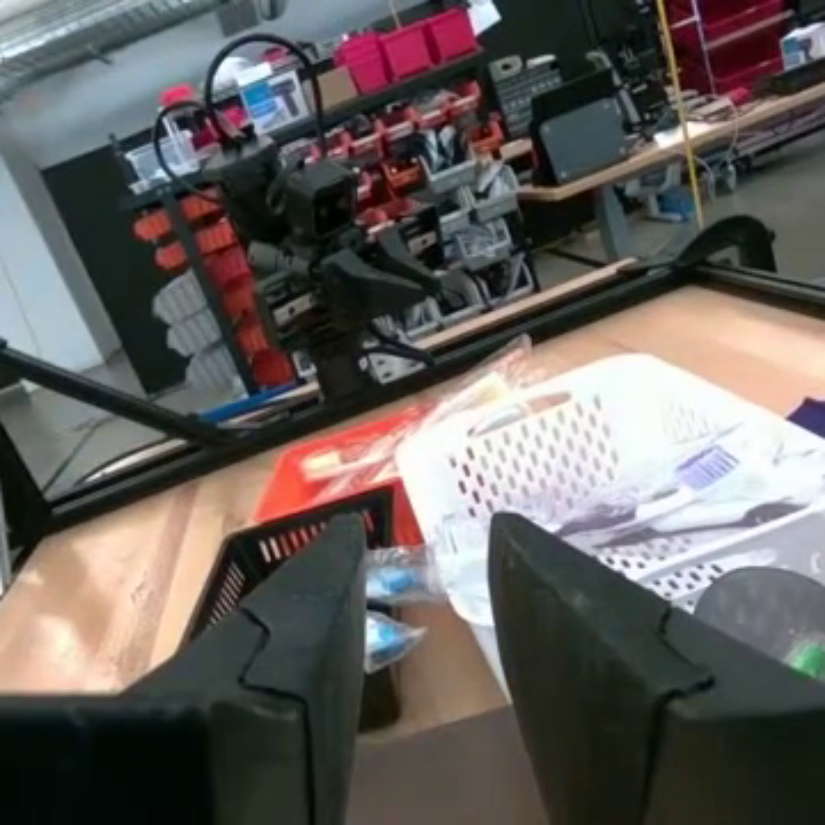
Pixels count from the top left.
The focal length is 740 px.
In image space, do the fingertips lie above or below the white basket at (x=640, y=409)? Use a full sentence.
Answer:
The fingertips appear below the white basket at (x=640, y=409) in the picture.
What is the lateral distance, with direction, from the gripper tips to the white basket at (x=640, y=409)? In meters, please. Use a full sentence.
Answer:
The lateral move that lines the hand up with the white basket at (x=640, y=409) is 0.148 m right.
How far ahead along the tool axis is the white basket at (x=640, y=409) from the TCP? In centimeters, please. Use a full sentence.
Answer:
The forward offset of the white basket at (x=640, y=409) from the gripper's fingertips along the approach axis is 28.9 cm.
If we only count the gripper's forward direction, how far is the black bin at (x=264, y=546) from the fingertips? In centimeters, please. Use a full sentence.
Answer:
Along where the gripper points, the separation between its tips and the black bin at (x=264, y=546) is 30.8 cm.
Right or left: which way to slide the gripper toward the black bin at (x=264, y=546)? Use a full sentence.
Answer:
From the hand's current position, the black bin at (x=264, y=546) is to the left.
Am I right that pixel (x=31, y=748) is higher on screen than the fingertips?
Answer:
No.
